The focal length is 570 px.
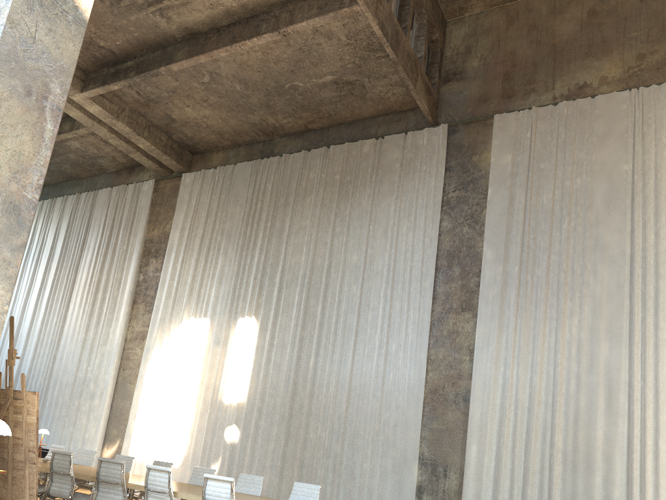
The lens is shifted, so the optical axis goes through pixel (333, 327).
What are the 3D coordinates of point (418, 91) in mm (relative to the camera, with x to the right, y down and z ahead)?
(1740, -4793, 11626)

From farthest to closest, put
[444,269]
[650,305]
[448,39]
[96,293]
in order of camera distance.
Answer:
[96,293]
[448,39]
[444,269]
[650,305]

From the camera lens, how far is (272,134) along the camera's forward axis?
14733mm

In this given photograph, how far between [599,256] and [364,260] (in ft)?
15.0

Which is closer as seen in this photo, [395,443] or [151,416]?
[395,443]

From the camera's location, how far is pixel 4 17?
4272mm

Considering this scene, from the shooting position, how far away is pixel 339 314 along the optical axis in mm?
12254

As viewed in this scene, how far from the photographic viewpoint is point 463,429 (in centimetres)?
1043

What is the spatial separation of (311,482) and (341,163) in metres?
7.18

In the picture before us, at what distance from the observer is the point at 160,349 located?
1445 centimetres

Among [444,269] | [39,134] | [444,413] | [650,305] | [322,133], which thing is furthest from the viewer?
[322,133]

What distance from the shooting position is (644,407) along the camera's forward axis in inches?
353

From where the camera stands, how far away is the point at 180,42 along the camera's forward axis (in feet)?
38.7

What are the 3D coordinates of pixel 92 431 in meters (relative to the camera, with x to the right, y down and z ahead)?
(-6.28, 2.72, 14.89)

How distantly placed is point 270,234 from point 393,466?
20.8ft

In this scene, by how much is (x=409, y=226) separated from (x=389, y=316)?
77.5 inches

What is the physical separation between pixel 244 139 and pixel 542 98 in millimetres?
7535

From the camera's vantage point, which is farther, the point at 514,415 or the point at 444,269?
the point at 444,269

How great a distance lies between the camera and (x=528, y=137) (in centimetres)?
1120

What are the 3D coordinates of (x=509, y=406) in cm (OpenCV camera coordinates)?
(307, 138, 994)

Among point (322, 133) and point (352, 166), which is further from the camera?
point (322, 133)

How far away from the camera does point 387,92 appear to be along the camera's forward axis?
494 inches

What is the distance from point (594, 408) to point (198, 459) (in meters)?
8.40
